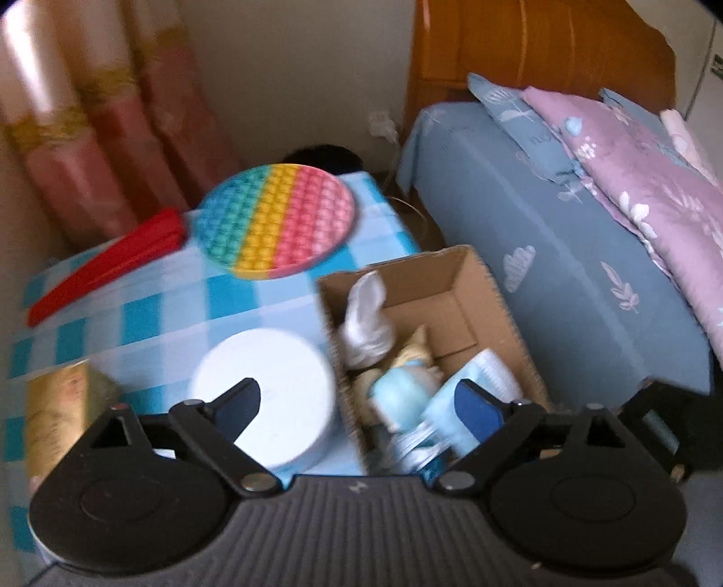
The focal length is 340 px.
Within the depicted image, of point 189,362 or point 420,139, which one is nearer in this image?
point 189,362

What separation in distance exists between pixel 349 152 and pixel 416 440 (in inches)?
40.77

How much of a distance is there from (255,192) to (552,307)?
0.590 meters

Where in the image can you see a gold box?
(59, 420)

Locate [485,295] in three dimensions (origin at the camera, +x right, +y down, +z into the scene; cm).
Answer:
(10.9, -0.7, 27.4)

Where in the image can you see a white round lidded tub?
(267, 398)

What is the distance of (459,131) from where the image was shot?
0.789 m

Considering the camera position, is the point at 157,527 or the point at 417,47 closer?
the point at 157,527

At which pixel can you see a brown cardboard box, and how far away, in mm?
(470, 276), 294 mm

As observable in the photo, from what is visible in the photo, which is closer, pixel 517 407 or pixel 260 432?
pixel 517 407

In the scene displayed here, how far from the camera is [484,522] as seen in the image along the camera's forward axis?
0.048 metres

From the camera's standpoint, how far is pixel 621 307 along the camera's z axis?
19.13 inches

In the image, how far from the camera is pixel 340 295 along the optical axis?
0.941 ft

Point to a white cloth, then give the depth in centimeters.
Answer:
(366, 325), 23.9 centimeters

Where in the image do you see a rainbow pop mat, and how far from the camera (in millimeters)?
[276,221], 394 millimeters

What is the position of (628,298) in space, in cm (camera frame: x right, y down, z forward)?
(52.4, -0.9, 49.7)

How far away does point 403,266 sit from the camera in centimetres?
28.0

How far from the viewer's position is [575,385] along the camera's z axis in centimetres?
56.8

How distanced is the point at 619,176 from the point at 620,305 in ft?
1.061

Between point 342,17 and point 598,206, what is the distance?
0.905 m

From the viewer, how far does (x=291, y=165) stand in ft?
1.493

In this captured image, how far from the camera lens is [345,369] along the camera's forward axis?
260 mm

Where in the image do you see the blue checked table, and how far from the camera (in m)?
(149, 307), 0.334 m
